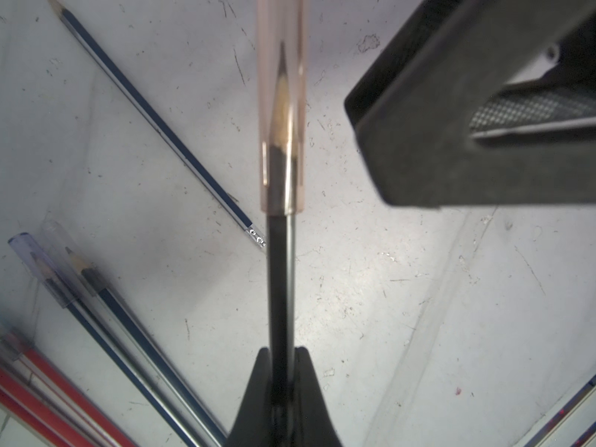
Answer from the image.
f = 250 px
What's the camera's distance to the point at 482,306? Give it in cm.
19 cm
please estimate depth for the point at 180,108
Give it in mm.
148 mm
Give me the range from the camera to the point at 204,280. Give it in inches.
6 in
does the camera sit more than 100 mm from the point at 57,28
yes
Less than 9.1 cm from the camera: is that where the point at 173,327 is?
no
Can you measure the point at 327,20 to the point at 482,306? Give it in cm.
21 cm
